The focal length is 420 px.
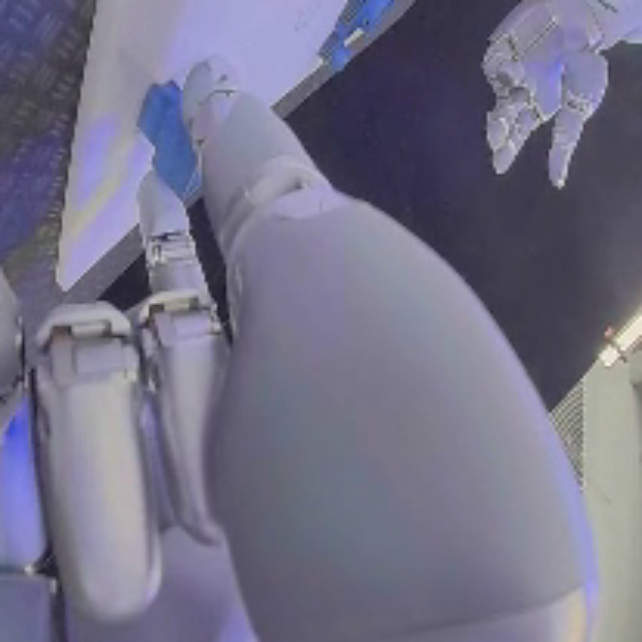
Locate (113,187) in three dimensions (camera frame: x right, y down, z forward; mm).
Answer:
(-75, -38, 136)

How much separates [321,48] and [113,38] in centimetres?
23.2

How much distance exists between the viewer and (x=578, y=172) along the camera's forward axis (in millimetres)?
1000

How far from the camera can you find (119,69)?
3.29 inches

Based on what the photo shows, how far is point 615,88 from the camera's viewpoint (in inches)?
35.82

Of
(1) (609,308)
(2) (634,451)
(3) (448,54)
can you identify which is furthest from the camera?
(2) (634,451)

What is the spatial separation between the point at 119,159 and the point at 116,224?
0.055 metres

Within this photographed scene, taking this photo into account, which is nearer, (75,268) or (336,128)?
(75,268)

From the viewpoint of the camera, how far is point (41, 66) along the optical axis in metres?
0.069

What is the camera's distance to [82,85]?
0.275ft

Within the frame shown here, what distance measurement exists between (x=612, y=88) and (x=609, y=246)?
36.2 centimetres

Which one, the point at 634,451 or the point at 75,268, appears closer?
the point at 75,268

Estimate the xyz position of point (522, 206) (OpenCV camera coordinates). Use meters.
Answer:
(0.551, -0.236, 1.050)

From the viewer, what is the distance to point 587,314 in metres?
1.151

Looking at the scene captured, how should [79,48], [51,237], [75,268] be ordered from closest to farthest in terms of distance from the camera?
[79,48] → [51,237] → [75,268]

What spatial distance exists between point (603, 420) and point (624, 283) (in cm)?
137.2

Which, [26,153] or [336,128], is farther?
[336,128]

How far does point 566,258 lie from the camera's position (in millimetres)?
1094

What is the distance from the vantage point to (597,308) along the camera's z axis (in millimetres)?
1141

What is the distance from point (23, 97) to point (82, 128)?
0.073 feet

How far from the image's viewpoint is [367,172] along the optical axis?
41.13 inches

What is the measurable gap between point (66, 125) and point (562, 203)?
1.218m

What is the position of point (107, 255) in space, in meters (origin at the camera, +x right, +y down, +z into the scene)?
(-0.108, -0.025, 0.193)
